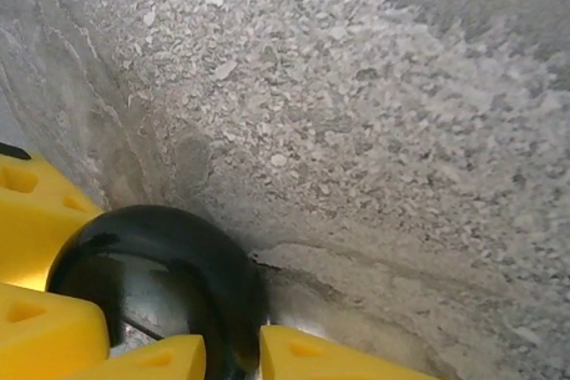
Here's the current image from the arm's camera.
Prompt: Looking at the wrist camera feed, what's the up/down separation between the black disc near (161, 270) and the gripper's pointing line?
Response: Roughly 1.5 cm up.

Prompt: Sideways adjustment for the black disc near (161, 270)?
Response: Looks like 1.3 cm to the left.

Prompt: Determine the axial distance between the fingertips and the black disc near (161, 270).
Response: 0.5 cm in the pointing direction.

